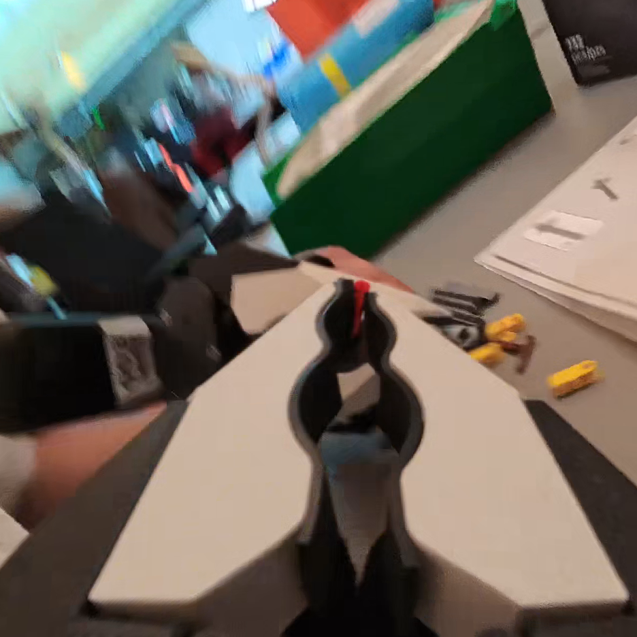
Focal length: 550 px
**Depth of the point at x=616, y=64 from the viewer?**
Approx. 45.4 centimeters.

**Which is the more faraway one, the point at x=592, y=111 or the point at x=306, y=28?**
The point at x=306, y=28.

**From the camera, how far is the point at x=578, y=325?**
Approx. 28.5 centimeters.

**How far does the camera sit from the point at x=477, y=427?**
Approx. 8.7 centimeters.

